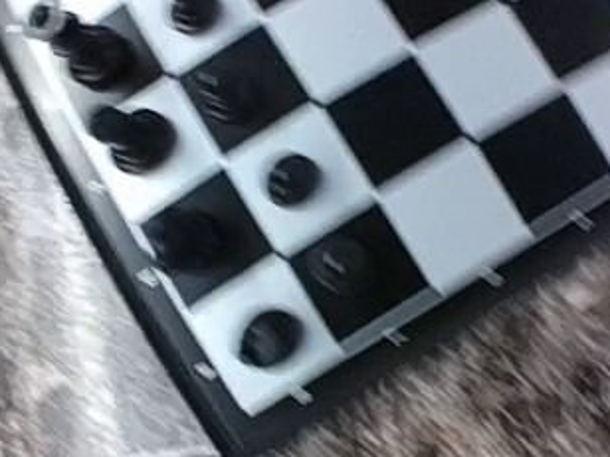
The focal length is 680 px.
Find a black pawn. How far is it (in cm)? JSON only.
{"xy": [272, 335], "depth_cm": 18.9}
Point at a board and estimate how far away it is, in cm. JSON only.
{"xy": [496, 32], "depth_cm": 18.5}
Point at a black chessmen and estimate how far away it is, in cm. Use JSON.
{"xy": [100, 56], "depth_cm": 17.5}
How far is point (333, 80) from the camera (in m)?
0.18
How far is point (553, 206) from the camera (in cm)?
18.9
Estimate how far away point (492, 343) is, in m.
0.21
